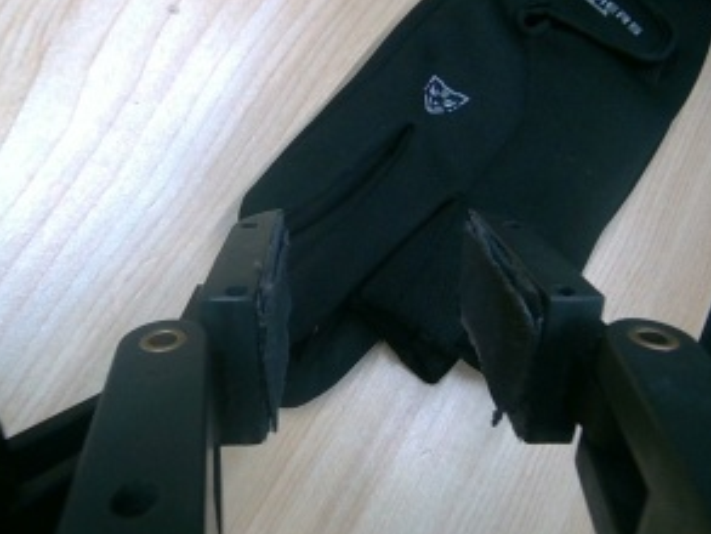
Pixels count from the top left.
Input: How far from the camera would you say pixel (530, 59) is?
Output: It's 0.188 meters away.
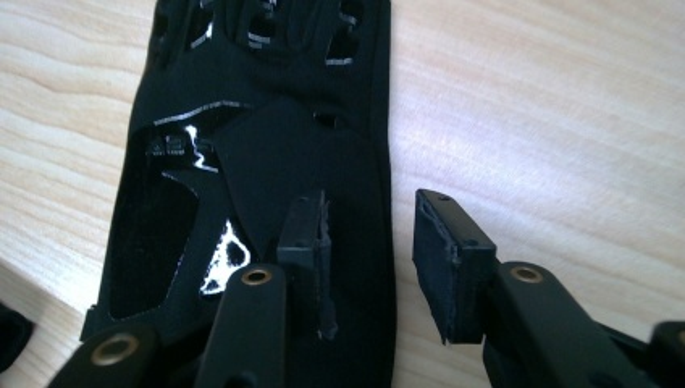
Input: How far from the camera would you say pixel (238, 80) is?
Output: It's 0.130 meters away.
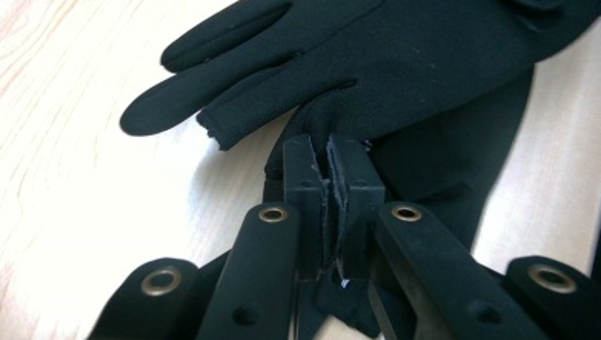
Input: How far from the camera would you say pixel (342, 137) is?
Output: It's 0.122 meters away.
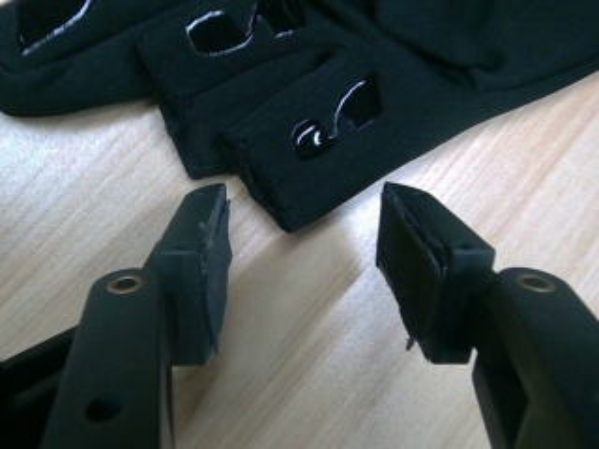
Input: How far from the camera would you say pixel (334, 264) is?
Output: It's 0.116 meters away.
